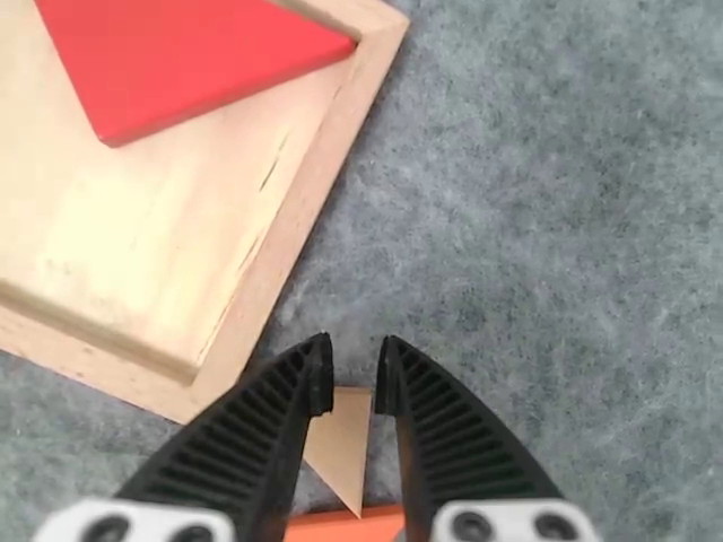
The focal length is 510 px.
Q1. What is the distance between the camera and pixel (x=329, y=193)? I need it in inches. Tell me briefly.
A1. From where the picture was taken, pixel (x=329, y=193) is about 5.6 in away.

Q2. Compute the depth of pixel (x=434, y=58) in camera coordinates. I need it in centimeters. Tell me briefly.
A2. Looking through the camera, pixel (x=434, y=58) is about 14.8 cm away.

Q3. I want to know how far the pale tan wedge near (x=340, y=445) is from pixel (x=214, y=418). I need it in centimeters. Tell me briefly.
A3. The pale tan wedge near (x=340, y=445) and pixel (x=214, y=418) sit about 5.5 cm from each other.

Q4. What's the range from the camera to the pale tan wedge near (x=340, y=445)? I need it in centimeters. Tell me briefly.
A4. The pale tan wedge near (x=340, y=445) is at a depth of 14.1 cm.

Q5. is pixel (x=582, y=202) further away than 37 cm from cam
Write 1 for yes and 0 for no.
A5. 0

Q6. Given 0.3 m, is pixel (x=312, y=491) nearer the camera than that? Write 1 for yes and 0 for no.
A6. 1

